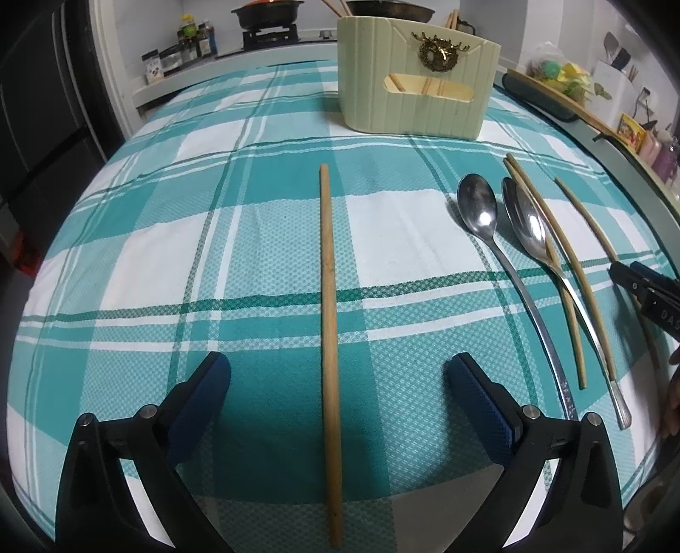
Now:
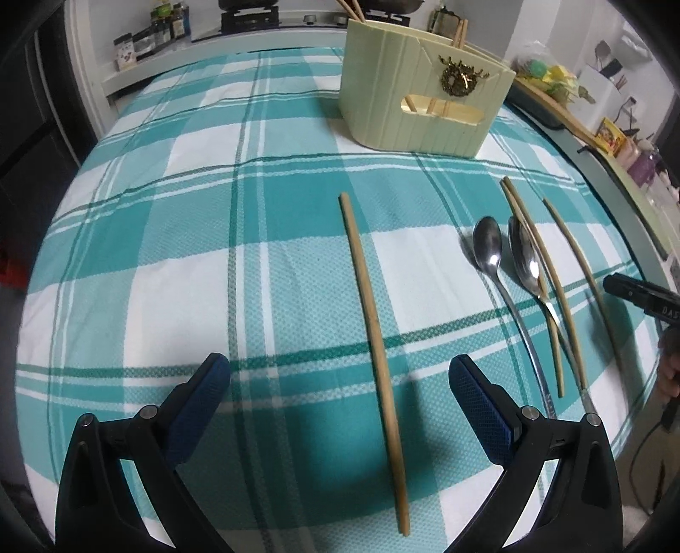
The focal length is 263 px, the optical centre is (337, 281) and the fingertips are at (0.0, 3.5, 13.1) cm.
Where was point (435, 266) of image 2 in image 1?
[413, 225]
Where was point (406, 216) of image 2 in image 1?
[386, 182]
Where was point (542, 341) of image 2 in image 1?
[554, 316]
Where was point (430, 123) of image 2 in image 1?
[419, 102]
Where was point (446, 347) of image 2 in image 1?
[418, 307]
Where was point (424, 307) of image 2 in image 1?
[394, 264]
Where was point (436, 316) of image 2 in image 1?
[407, 273]
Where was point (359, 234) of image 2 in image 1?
[331, 196]
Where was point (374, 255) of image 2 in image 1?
[344, 214]
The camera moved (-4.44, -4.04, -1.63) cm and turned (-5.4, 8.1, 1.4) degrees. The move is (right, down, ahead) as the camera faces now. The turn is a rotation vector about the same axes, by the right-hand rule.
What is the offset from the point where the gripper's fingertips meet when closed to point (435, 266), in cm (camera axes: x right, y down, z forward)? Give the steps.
Same point in image 1: (413, 225)
Lens distortion: small
With the camera's turn undone = (413, 225) rotated by (5.4, -8.1, -1.4) degrees = (374, 199)
Shift in y = 199 − 266 = -67 px
Pixels from centre = 199 − 281 = -82 px
Depth = (focal length × move down − pixels from centre × move ahead) ÷ shift = (263 × (-4.04) − (-82) × (-1.63)) ÷ (-67) = (-1062.52 − 133.66) ÷ (-67) = -1196.18 ÷ (-67) = 17.9 cm
Right of the camera ≈ 7.0 cm
Down from the camera ≈ -1.1 cm
From the fingertips = (right, down, depth) − fingertips = (7.0, -1.1, 17.9) − (0.0, 3.5, 13.1) = (7.0, -4.6, 4.8) cm
Between the fingers? no
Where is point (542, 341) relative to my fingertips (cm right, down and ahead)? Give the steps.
Same point in image 1: (554, 316)
Lens distortion: too large to triangulate
Estimated depth ≈ 15.4 cm
Right of the camera ≈ 15.8 cm
Down from the camera ≈ 4.6 cm
From the fingertips = (right, down, depth) − fingertips = (15.8, 4.6, 15.4) − (0.0, 3.5, 13.1) = (15.8, 1.1, 2.3) cm
Between the fingers? no
